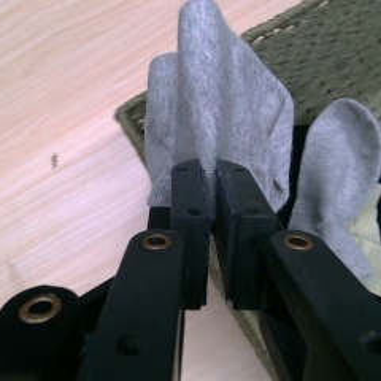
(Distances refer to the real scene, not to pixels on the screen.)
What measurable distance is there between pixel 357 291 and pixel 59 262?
29.1 cm

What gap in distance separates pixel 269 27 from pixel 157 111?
117mm

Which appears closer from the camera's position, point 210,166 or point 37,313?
point 37,313

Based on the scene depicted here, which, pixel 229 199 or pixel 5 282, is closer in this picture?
pixel 229 199

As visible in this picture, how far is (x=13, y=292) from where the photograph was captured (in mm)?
304

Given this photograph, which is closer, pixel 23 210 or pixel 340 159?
pixel 340 159

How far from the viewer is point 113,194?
322 millimetres

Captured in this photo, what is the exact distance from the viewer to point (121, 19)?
37.4 centimetres

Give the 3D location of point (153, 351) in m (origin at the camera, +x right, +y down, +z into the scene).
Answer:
(-0.005, 0.023, 0.050)

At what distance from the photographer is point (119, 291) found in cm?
6.2

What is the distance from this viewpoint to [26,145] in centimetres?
34.1

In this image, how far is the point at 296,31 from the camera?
0.25m

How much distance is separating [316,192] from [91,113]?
22.8 centimetres

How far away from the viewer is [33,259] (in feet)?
1.02

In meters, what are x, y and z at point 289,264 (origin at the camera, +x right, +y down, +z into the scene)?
(0.020, 0.015, 0.070)

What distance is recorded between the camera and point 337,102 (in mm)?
272

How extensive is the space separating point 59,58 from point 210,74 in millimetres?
302

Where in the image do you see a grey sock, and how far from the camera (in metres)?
(216,102), 0.124 metres
